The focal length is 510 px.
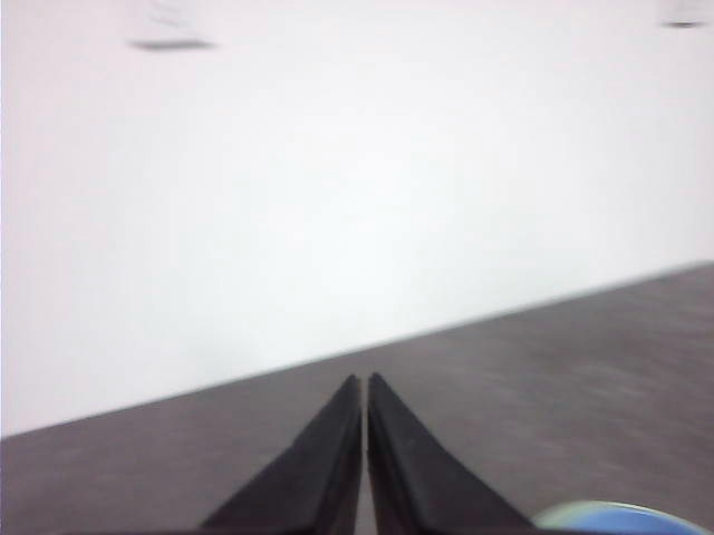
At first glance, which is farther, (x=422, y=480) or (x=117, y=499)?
(x=117, y=499)

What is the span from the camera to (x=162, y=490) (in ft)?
1.846

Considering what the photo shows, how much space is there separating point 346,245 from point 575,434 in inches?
15.60

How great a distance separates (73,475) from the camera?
0.594 metres

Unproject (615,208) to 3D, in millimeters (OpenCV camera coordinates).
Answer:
(466, -111, 949)

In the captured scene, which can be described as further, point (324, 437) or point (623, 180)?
point (623, 180)

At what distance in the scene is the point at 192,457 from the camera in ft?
2.001

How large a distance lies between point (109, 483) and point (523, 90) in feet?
2.571

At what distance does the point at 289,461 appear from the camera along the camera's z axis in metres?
0.082

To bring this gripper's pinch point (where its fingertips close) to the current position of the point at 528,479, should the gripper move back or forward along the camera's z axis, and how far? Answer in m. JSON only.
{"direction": "forward", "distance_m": 0.419}

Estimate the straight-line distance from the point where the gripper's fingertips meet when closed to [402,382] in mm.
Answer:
625

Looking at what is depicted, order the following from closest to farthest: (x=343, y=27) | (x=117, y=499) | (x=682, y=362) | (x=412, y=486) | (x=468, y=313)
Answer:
(x=412, y=486) < (x=117, y=499) < (x=343, y=27) < (x=682, y=362) < (x=468, y=313)

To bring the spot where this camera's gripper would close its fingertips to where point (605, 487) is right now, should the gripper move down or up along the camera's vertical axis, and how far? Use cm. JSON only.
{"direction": "down", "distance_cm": 19.7}

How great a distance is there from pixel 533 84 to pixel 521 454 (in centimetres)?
55.8

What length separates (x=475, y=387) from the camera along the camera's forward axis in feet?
2.327

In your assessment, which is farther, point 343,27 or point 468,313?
point 468,313

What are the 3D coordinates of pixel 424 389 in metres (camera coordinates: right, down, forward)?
(0.083, 0.171, 0.712)

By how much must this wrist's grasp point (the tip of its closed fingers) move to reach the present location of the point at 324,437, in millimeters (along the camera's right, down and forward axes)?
(-8, 0, -33)

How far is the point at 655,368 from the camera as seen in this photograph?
726 mm

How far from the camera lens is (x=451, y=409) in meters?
0.663

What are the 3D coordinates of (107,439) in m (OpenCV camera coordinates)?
(-0.330, 0.221, 0.653)

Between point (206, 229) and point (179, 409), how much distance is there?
255 millimetres

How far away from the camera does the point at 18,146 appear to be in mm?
576

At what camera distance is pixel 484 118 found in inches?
31.07

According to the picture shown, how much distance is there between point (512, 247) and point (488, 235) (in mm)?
60

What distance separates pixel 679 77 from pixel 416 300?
62.9cm

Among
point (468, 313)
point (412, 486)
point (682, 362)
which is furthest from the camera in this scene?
point (468, 313)
